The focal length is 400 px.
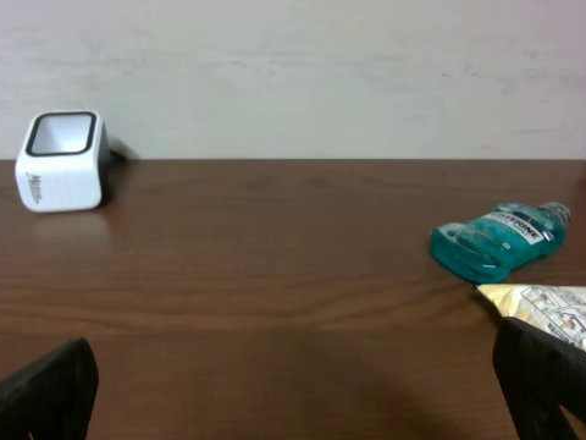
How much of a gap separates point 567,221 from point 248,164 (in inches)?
15.66

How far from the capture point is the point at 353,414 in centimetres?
25.8

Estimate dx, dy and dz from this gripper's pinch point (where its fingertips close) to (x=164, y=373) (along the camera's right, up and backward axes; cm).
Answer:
(-8.9, -7.4, -18.3)

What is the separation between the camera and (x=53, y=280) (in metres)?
0.352

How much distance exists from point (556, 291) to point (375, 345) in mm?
142

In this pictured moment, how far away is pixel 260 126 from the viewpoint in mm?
567

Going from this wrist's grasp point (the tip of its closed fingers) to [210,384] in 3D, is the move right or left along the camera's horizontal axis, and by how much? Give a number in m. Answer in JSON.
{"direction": "left", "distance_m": 0.054}

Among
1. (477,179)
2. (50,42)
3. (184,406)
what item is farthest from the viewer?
(477,179)

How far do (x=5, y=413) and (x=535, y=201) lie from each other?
587 mm

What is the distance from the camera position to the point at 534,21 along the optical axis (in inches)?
20.55

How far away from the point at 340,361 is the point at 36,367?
0.246 metres

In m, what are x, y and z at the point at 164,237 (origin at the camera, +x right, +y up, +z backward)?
(-0.137, -0.019, -0.418)

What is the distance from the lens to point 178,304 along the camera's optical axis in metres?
0.335

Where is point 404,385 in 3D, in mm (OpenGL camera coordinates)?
(78, -116, -279)

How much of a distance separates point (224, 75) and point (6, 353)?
1.311 ft

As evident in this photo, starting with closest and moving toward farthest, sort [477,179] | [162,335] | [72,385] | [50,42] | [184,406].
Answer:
[72,385]
[184,406]
[162,335]
[50,42]
[477,179]

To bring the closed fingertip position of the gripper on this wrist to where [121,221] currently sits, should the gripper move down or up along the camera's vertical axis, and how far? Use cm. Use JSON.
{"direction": "up", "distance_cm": 3.2}

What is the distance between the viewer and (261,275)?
0.372 meters

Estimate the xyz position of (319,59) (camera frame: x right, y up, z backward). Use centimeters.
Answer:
(3.5, 21.3, -52.5)

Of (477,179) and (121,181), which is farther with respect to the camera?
(477,179)

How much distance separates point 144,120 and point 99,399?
0.401 meters

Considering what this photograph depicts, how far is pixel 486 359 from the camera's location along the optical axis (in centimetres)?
30.0

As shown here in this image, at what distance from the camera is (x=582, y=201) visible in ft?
1.728

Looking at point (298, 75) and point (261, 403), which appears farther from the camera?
point (298, 75)

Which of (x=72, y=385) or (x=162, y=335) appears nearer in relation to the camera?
(x=72, y=385)

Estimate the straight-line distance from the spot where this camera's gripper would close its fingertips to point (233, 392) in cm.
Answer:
19.5

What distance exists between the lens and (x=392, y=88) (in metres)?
0.550
